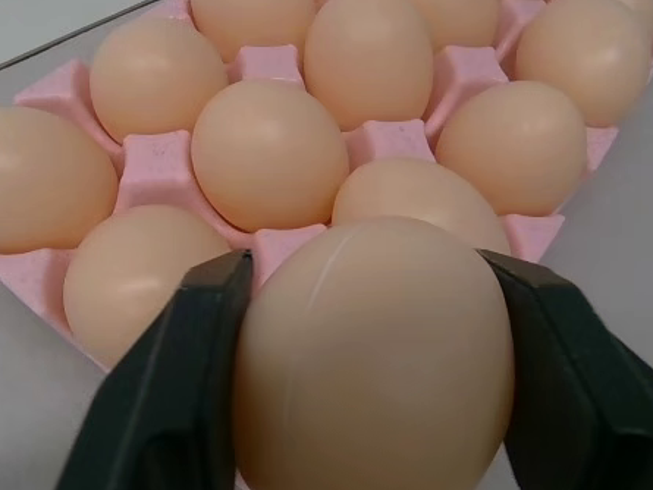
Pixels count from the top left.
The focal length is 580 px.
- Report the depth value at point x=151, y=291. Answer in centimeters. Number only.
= 12.0
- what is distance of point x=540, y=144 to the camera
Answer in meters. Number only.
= 0.153
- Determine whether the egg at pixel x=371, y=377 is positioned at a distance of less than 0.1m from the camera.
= Yes.
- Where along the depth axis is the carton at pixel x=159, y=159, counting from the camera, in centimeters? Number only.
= 14.0
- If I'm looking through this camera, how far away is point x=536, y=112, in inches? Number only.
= 6.0
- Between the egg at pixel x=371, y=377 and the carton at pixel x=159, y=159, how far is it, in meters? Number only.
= 0.090
